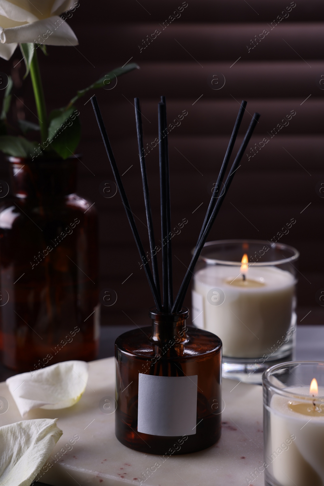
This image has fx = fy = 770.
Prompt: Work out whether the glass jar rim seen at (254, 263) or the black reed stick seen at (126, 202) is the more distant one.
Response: glass jar rim

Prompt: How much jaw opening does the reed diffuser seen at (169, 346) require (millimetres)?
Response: 63

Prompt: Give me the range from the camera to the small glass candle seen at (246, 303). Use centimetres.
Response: 60.6

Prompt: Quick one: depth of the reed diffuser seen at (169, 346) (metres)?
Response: 0.496

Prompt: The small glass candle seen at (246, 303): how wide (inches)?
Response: 3.3

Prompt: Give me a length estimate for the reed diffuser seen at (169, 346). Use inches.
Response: 9.0

